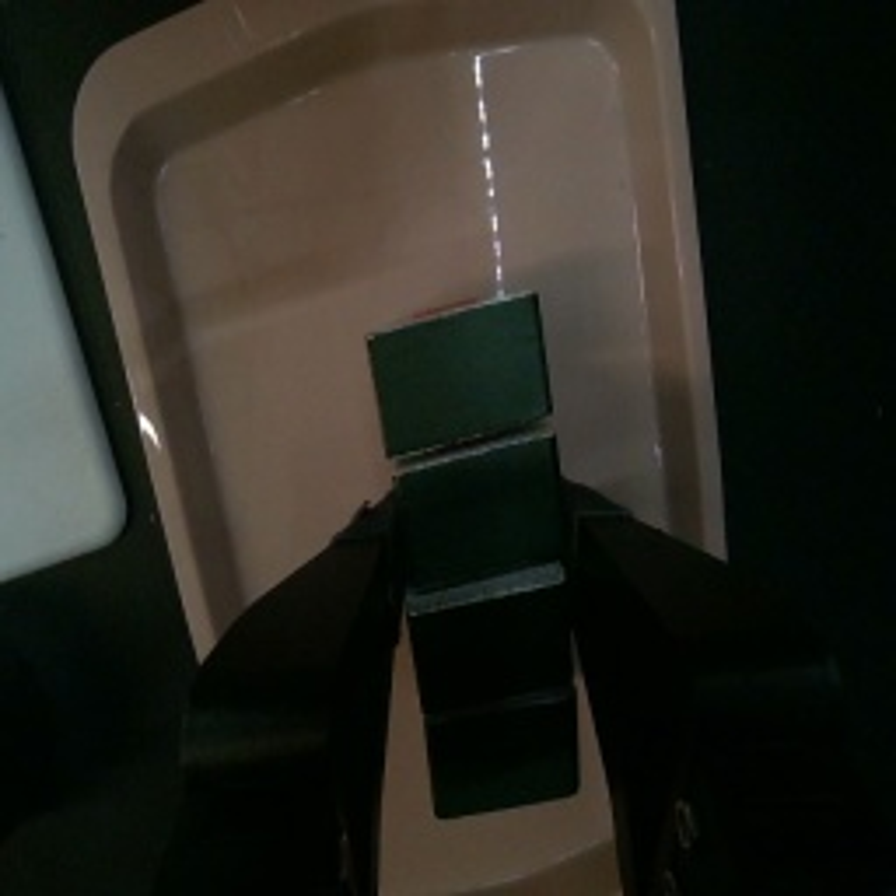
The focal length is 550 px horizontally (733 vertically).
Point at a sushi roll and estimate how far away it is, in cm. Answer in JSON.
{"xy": [474, 386], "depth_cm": 11.2}
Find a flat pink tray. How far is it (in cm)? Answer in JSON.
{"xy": [246, 211], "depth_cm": 14.7}
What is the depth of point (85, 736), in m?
0.168
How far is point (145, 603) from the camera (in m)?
0.163
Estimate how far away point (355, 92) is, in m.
0.144
